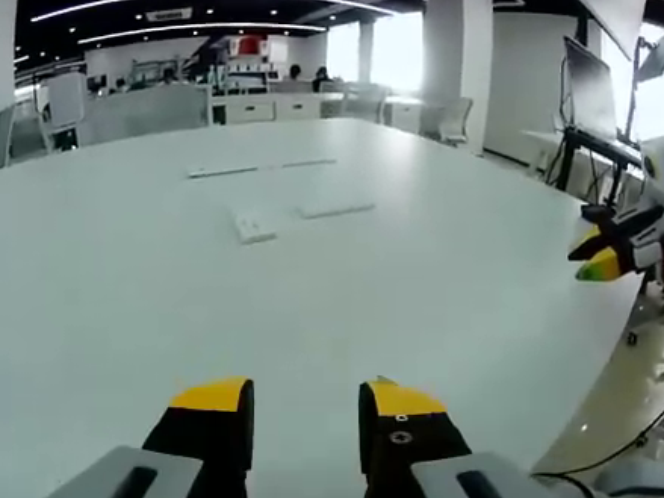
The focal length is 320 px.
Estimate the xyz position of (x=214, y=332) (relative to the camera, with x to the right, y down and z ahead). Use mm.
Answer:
(-84, 61, 213)

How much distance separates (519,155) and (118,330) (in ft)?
16.795

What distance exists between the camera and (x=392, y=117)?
292.3 centimetres

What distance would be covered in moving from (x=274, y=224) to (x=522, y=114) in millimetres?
4976

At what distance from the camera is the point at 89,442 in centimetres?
11.6

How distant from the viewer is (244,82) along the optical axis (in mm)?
4656

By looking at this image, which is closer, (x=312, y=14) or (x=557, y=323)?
(x=557, y=323)

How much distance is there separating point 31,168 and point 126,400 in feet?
3.005

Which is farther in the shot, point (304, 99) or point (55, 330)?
point (304, 99)

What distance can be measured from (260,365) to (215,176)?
0.409 m

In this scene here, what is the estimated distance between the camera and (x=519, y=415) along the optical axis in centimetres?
16.0

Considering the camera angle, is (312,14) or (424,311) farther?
(312,14)

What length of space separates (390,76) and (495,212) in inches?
213.37

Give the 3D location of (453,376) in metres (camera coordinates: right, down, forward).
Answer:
(0.083, 0.086, 0.193)

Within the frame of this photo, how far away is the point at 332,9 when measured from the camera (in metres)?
5.059

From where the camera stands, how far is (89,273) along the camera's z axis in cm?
24.8

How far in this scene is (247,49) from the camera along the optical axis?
5.077 meters

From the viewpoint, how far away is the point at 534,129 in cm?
373.8

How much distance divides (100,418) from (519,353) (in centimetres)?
29.2

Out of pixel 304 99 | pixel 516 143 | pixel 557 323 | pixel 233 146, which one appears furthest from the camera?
pixel 516 143

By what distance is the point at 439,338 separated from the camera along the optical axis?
0.736ft

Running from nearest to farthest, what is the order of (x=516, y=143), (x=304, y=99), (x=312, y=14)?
(x=304, y=99), (x=516, y=143), (x=312, y=14)

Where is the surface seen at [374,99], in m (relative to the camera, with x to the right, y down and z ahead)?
(0.406, -1.329, 2.614)
